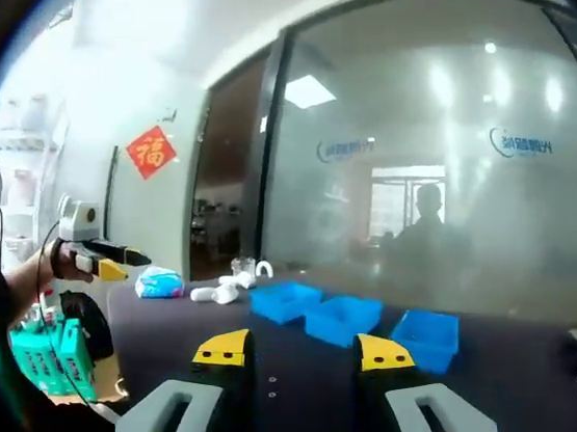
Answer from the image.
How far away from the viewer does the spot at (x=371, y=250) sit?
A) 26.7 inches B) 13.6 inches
A
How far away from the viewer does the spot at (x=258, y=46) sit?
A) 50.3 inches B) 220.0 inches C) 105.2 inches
A
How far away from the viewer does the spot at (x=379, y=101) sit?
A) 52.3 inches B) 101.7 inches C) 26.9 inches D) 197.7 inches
C
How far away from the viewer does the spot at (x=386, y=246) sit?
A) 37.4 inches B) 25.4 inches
B
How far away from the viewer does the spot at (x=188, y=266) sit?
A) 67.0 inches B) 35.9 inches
A
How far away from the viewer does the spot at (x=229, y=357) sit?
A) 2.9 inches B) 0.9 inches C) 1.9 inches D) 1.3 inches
A
